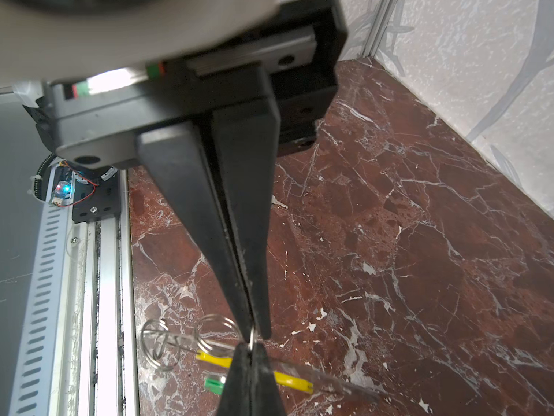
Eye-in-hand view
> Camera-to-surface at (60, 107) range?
6.9 cm.
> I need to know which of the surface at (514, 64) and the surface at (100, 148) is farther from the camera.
The surface at (514, 64).
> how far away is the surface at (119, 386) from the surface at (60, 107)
31.3 cm.
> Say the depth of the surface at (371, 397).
30.0 cm.
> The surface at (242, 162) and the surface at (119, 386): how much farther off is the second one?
18.2 cm.
